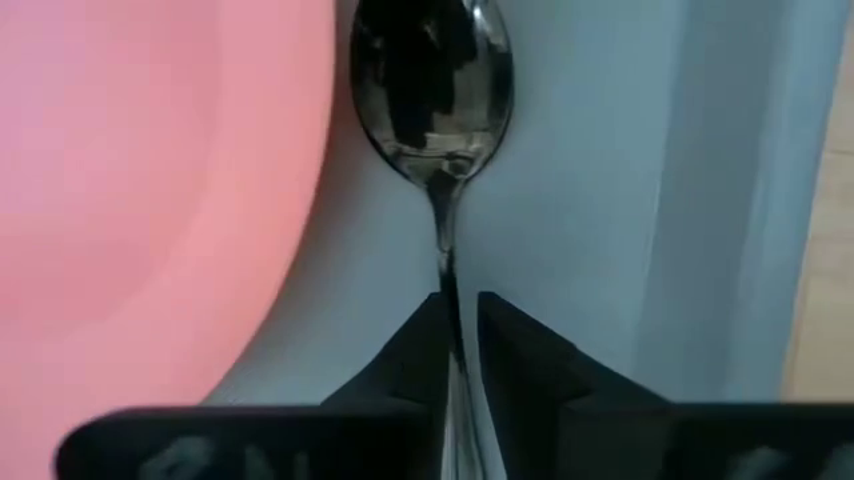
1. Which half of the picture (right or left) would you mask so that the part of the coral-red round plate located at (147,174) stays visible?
Right
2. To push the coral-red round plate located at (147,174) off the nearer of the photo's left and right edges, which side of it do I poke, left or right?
Right
